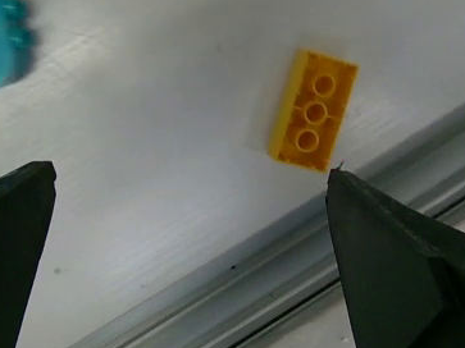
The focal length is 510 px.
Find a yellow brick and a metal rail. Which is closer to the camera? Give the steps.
Yellow brick: pixel (314, 108), depth ≈ 28.0 cm
Metal rail: pixel (246, 278), depth ≈ 31.6 cm
Depths: 28.0 < 31.6
Answer: yellow brick
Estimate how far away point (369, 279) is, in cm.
10.8
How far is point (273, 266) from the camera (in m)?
0.319
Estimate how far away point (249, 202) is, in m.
0.304
